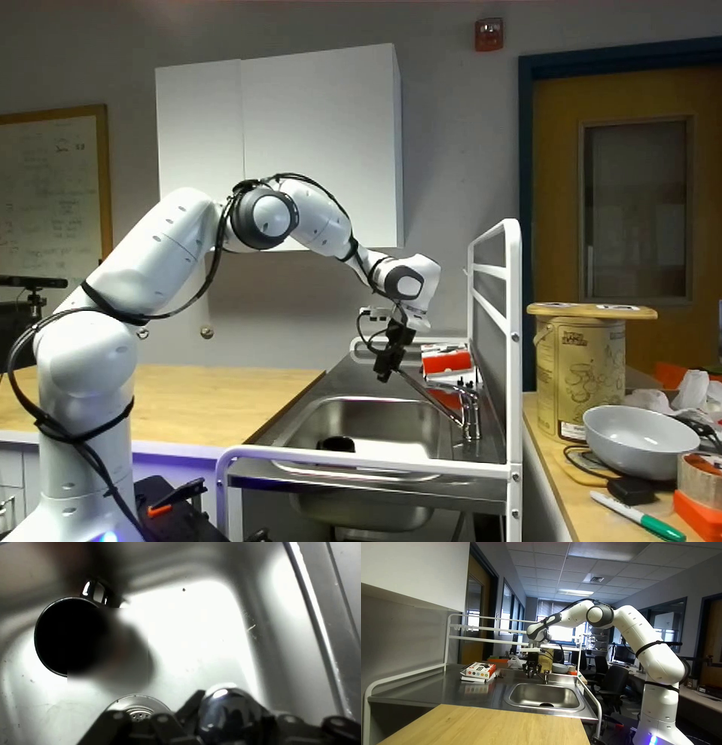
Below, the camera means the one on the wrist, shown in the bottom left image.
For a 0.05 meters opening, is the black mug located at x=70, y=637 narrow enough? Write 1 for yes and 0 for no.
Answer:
0
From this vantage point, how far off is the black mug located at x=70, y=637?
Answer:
around 12.8 inches
